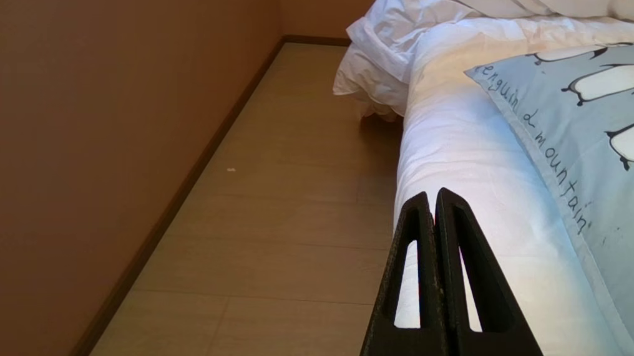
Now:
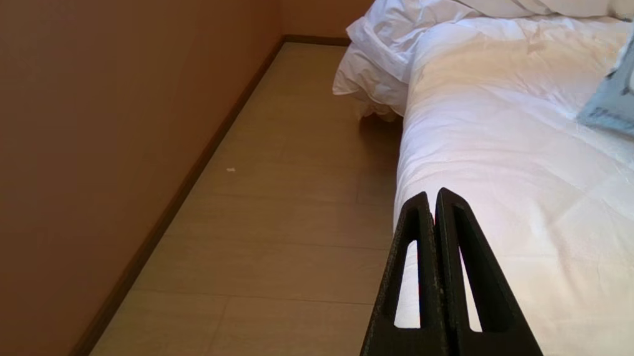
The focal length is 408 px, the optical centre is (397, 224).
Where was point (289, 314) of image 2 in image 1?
[289, 314]
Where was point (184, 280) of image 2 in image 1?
[184, 280]
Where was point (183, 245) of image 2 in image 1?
[184, 246]
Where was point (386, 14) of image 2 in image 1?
[386, 14]
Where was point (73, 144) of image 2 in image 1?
[73, 144]
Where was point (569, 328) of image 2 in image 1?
[570, 328]
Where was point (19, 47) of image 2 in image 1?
[19, 47]
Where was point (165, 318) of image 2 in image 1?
[165, 318]
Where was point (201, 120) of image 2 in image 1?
[202, 120]
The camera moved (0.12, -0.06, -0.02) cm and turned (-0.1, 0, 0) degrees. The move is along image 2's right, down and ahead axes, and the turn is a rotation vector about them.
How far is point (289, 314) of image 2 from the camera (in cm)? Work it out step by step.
Same point in image 1: (289, 314)
Lens distortion: small
Corrected for the turn = (289, 314) rotated by (0.1, 0, 0) degrees = (289, 313)
Shift in y = 313 - 314 = -1 px, too small to triangulate
Depth by eye ≈ 105.0 cm
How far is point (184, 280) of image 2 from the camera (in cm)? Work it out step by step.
Same point in image 1: (184, 280)
Lens distortion: small
Corrected for the turn = (184, 280) rotated by (0.1, 0, 0) degrees = (184, 279)
Shift in y = 279 - 280 = -1 px, too small to triangulate
Depth by eye ≈ 110.3 cm
